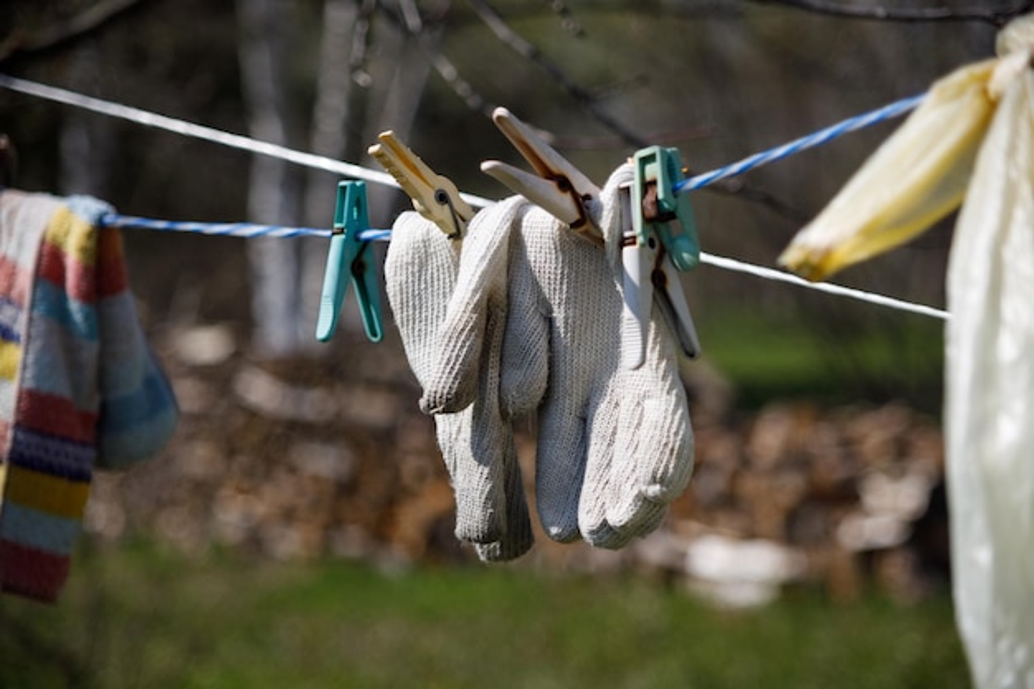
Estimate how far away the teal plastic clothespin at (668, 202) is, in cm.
126.3
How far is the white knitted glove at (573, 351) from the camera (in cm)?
128.2
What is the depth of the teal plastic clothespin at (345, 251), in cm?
137.9
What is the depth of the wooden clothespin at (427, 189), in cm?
131.2
